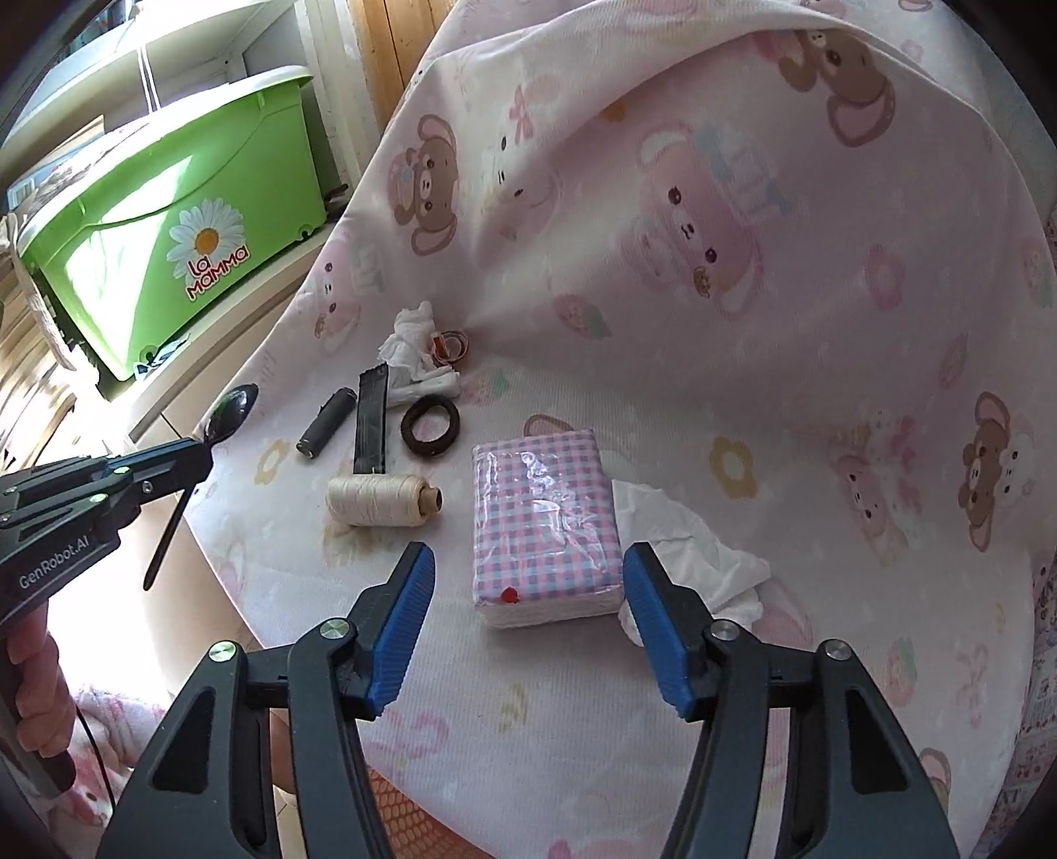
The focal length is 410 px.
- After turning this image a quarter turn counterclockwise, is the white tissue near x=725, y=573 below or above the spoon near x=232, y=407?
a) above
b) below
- a
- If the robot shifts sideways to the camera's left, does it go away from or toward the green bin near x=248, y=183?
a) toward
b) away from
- a
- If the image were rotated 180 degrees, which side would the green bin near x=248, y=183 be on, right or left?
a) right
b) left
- a
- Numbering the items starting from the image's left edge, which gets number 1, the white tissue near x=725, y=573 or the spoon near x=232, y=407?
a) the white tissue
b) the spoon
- b
